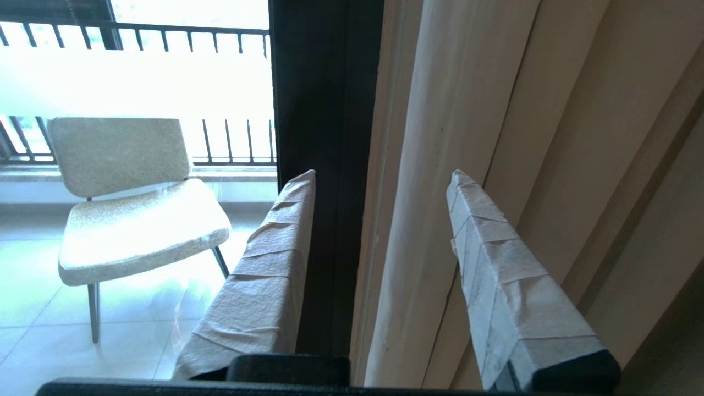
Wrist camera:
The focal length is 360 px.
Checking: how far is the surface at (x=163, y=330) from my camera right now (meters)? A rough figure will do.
1.5m
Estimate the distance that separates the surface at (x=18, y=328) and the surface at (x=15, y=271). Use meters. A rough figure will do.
0.4m
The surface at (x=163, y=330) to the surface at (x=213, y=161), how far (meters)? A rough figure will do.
1.0m
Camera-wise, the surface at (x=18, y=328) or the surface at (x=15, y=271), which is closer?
the surface at (x=18, y=328)
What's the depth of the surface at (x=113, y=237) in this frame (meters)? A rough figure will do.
1.4m
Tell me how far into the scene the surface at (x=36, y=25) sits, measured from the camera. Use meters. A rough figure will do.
1.7m
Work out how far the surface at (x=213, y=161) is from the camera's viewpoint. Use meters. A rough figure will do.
2.1m
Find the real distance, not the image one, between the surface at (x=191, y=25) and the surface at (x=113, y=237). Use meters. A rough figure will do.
1.1m
